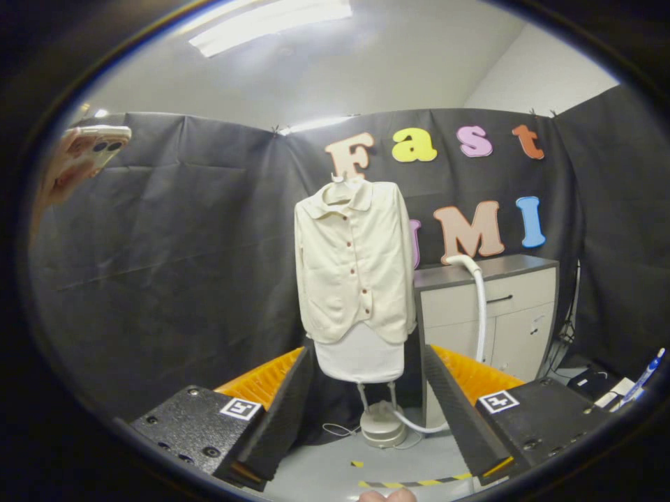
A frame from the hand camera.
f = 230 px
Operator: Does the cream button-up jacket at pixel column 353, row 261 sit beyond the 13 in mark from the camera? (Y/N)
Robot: Y
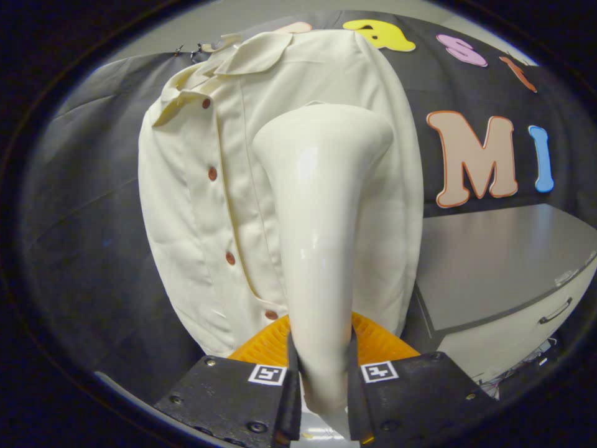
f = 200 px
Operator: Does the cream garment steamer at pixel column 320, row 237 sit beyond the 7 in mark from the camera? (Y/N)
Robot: N
